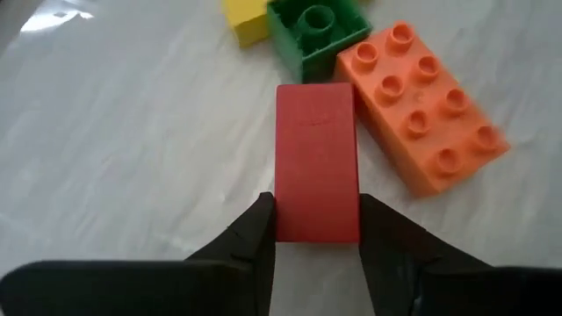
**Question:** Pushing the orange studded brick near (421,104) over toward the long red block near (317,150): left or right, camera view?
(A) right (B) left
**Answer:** B

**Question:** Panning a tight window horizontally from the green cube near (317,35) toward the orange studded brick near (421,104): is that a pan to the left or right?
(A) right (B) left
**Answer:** A

